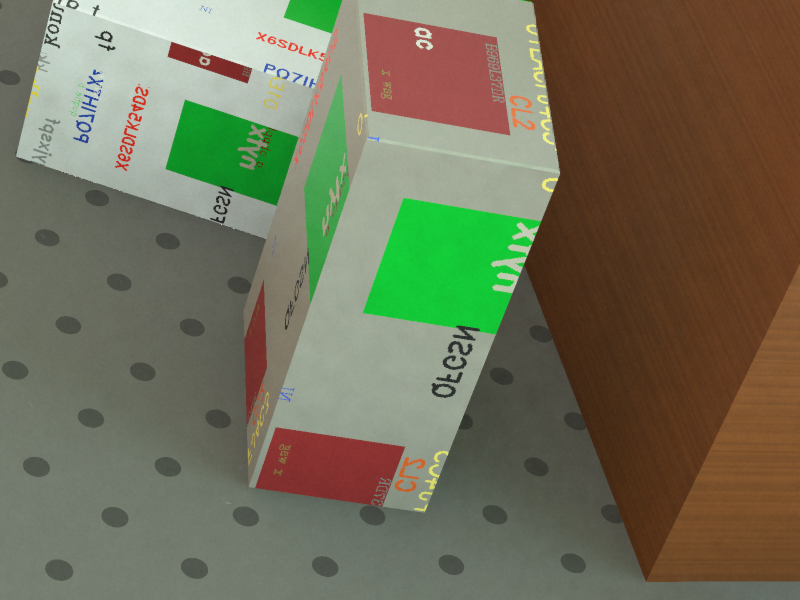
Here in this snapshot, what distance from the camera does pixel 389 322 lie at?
3.215 feet

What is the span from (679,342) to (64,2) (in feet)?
0.872

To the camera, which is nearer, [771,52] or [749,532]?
[771,52]

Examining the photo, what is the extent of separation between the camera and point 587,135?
43.81 inches

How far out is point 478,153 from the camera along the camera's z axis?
934 millimetres

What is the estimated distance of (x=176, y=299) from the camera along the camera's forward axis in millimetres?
1095

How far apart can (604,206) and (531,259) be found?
0.072 metres

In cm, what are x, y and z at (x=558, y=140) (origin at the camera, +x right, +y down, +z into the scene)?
(6.3, -6.4, 113.9)

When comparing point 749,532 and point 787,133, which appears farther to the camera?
point 749,532

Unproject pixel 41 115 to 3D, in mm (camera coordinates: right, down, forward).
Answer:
(-140, -72, 1115)

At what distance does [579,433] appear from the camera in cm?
110.1

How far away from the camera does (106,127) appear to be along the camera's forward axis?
1.114 m

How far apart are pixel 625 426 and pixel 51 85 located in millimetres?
257

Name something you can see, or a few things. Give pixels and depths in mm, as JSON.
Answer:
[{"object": "box", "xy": [395, 246], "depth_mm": 957}]

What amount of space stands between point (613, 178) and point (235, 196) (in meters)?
0.150

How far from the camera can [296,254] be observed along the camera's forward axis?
101.1 cm

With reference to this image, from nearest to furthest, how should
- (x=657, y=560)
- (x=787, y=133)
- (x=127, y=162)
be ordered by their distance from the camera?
1. (x=787, y=133)
2. (x=657, y=560)
3. (x=127, y=162)

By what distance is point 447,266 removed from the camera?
96.4cm
